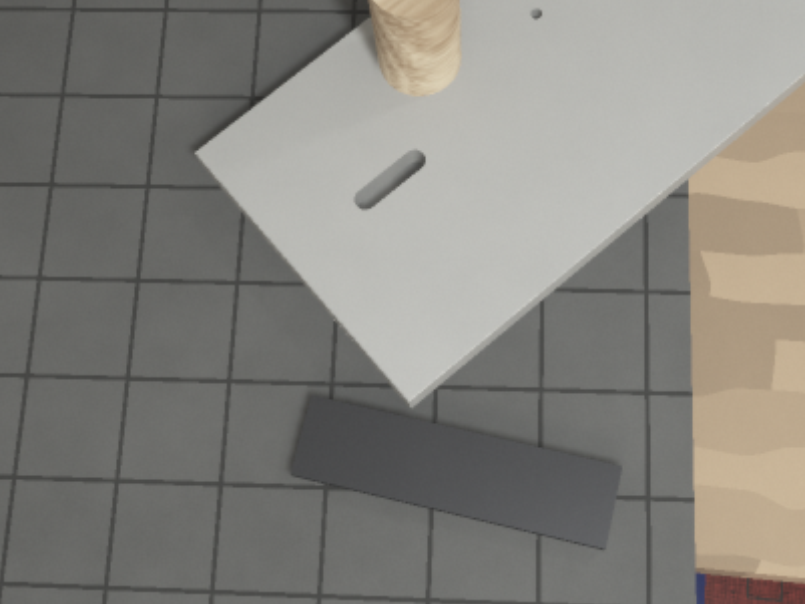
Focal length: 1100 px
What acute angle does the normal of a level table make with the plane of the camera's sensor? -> 72 degrees.
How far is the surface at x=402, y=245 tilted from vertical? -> 90 degrees.
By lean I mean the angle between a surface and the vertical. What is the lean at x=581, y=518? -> 90 degrees.
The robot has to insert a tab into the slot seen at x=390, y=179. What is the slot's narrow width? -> 0.008m.
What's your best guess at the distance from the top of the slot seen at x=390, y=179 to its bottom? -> 0.011m.
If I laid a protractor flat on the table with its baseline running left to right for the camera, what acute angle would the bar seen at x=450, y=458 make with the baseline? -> 14 degrees.
